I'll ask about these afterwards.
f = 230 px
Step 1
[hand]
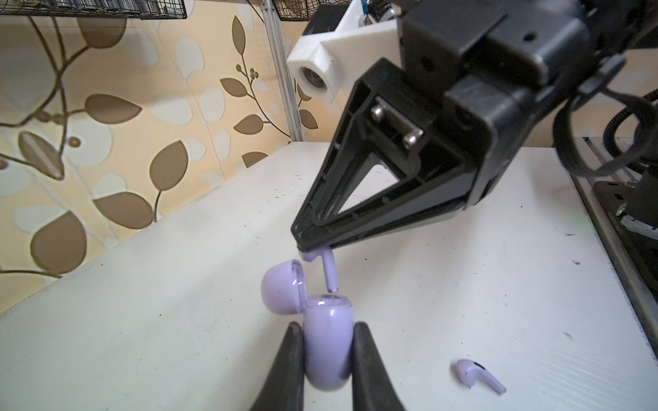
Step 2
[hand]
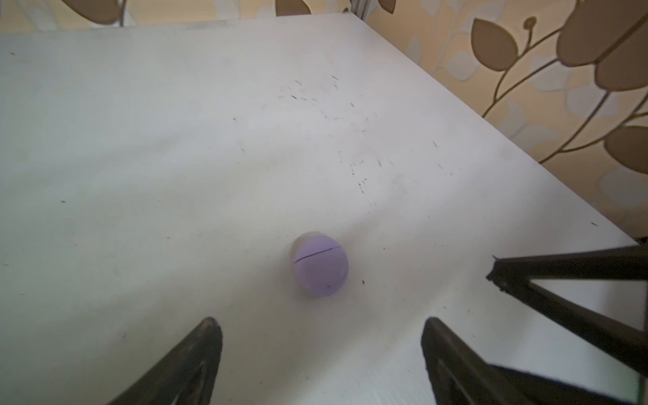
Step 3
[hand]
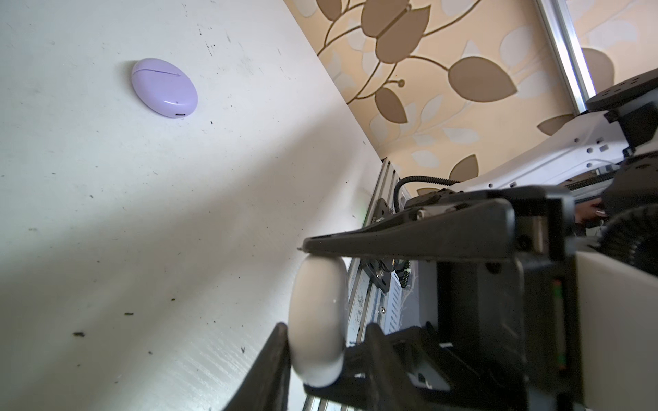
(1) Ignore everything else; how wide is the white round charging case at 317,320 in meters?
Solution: Roughly 0.021 m.
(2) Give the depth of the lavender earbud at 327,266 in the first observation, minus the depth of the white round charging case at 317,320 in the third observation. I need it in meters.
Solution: 0.036 m.
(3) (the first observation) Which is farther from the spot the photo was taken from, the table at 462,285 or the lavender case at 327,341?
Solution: The table.
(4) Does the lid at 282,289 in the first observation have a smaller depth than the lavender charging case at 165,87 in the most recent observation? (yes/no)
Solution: Yes.
